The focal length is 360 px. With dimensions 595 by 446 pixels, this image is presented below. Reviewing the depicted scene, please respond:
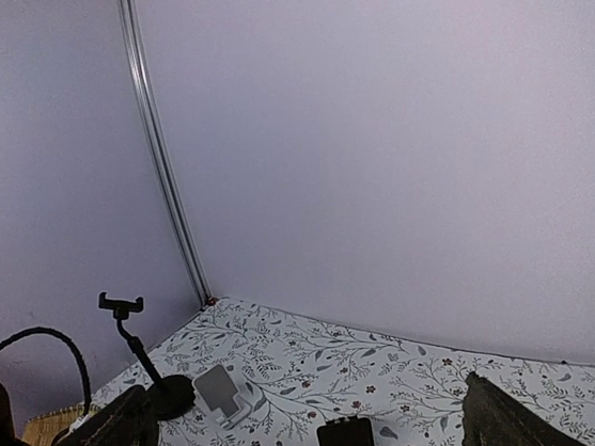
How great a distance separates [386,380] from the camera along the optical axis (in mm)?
574

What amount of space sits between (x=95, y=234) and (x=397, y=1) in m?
0.752

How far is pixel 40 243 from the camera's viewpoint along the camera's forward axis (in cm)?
62.9

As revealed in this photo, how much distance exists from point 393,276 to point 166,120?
62.7 centimetres

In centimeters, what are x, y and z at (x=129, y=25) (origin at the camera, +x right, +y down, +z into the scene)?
(-41.4, -48.5, 73.9)

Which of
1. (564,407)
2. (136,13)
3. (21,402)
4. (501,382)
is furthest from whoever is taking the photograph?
(136,13)

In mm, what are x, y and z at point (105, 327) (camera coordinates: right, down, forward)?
(-455, 246, 757)

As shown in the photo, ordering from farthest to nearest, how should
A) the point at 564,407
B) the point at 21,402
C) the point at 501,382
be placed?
the point at 21,402
the point at 501,382
the point at 564,407

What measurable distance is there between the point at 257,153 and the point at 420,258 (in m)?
0.363

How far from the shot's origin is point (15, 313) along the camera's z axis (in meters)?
0.580

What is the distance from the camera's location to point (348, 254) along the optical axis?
67.2cm

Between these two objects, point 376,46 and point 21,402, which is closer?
point 376,46

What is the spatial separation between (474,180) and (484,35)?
0.211m

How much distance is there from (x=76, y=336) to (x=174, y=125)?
0.544 m

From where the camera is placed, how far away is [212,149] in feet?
2.519

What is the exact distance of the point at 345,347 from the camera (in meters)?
0.682

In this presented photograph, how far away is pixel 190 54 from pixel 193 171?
0.270 m

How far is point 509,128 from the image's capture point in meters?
0.433

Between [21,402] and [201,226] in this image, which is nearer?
[21,402]

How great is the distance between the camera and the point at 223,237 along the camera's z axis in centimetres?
85.9

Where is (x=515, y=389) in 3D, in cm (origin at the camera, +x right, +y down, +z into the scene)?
(34.9, 27.0, 47.0)

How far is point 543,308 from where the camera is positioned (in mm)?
491

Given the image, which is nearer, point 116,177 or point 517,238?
point 517,238
